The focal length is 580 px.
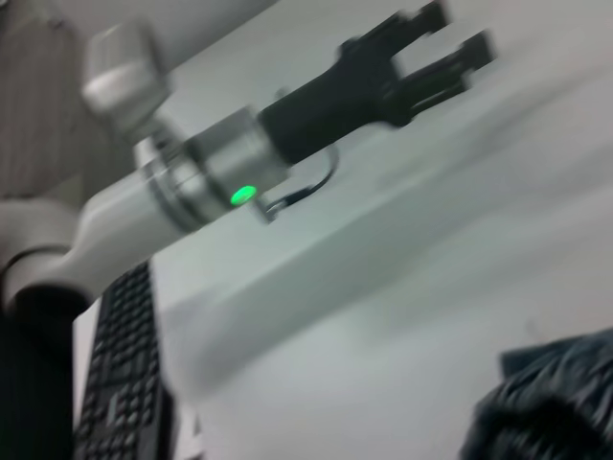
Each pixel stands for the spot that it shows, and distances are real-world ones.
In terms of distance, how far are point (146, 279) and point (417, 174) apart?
24.5cm

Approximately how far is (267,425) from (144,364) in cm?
12.2

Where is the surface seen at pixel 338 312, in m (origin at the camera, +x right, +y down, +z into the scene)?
(0.018, 0.057, 0.404)

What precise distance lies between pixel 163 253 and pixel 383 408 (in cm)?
26.2

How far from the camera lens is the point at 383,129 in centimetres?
47.8

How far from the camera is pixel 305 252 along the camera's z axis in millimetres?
448

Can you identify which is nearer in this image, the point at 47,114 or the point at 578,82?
the point at 578,82

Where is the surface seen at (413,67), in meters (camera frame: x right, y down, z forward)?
(0.085, -0.139, 0.495)

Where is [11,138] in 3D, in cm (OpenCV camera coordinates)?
(-102.7, -31.6, 199.2)

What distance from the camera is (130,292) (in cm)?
49.5

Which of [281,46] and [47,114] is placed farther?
[47,114]

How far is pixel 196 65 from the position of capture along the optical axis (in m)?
0.665

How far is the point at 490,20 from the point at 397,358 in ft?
0.977

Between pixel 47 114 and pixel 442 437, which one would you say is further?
pixel 47 114

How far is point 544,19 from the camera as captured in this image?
1.506ft

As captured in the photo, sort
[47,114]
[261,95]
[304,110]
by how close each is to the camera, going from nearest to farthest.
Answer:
[304,110] → [261,95] → [47,114]

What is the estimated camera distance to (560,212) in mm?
368

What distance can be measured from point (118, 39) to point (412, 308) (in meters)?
0.239

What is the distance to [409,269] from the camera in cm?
39.7

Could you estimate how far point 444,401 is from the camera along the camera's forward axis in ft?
1.104

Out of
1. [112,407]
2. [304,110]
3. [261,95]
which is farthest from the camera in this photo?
[261,95]

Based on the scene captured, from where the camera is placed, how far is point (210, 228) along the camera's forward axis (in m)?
0.513

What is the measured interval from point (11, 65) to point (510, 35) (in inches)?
93.19
